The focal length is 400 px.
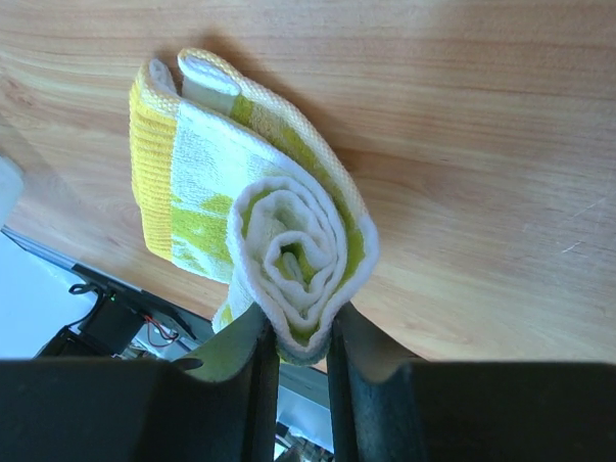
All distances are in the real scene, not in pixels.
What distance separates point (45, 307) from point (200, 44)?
0.801 m

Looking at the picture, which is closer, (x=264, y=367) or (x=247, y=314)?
(x=264, y=367)

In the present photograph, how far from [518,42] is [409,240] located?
0.262 ft

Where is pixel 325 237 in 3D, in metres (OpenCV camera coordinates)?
(0.005, 0.002, 0.121)

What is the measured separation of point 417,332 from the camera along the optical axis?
0.669 ft

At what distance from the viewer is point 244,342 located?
8.6 cm

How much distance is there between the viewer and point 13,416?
30mm

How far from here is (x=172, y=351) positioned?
1.963ft

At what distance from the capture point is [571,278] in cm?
12.2

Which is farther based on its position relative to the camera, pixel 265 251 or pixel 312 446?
pixel 312 446

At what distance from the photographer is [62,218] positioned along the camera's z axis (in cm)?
38.3

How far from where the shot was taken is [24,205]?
42.5 centimetres

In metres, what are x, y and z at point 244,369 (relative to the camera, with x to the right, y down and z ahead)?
(-0.011, 0.024, 0.068)

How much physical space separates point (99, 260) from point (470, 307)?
42.8cm

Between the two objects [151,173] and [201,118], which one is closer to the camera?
[201,118]

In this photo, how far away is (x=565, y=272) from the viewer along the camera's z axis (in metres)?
0.121

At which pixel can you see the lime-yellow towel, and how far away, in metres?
(261, 210), 0.123 metres

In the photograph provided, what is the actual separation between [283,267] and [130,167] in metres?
0.138
